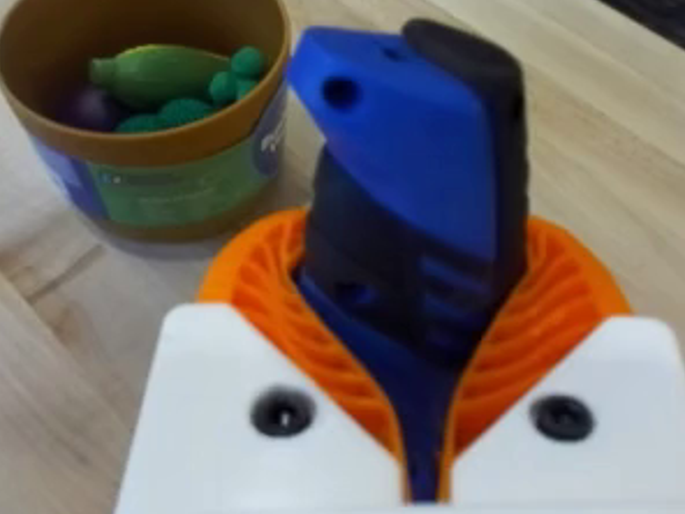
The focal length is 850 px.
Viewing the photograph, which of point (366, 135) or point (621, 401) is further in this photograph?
point (366, 135)

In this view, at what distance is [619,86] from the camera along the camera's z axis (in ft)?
1.706

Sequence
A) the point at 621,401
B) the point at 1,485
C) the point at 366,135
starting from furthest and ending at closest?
1. the point at 1,485
2. the point at 366,135
3. the point at 621,401

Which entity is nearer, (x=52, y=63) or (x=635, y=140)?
(x=52, y=63)

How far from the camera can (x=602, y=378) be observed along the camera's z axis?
0.414 ft

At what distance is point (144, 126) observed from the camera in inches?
17.41

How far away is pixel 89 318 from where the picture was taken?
1.411 feet

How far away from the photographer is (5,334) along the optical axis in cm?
42.5

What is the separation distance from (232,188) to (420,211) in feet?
0.897

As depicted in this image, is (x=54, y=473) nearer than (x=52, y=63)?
Yes

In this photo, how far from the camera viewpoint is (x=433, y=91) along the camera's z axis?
0.498 ft

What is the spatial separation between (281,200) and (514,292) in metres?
0.320

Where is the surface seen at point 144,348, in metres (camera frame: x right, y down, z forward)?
(-0.095, 0.043, 0.420)

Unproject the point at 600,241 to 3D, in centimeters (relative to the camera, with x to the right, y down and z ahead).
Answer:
(14.0, -0.8, 45.3)

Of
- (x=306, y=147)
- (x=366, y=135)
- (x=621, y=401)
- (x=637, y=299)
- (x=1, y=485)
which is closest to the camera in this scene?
(x=621, y=401)

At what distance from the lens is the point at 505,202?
0.157 metres

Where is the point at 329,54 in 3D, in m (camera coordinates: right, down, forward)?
(-0.002, -0.038, 0.158)

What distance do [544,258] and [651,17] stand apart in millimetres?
1791

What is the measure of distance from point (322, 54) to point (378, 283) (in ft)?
0.149

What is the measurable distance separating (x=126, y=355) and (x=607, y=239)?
10.08 inches

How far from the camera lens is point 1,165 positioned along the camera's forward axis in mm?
486

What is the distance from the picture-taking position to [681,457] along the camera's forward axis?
112 mm

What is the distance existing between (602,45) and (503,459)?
482 mm
